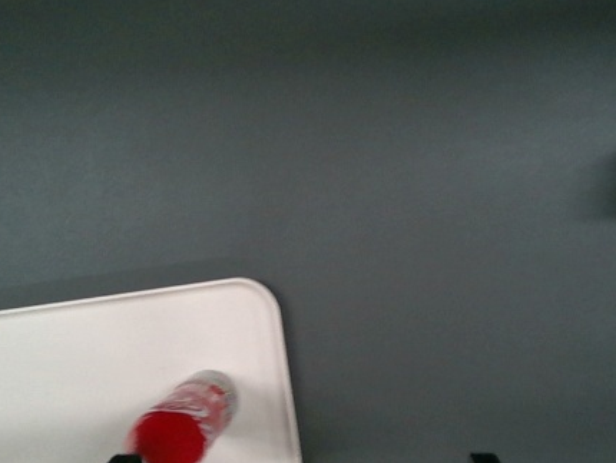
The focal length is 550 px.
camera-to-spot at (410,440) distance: 0.456 meters.
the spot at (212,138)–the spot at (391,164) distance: 0.152 meters.
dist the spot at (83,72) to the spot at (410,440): 0.417 meters.
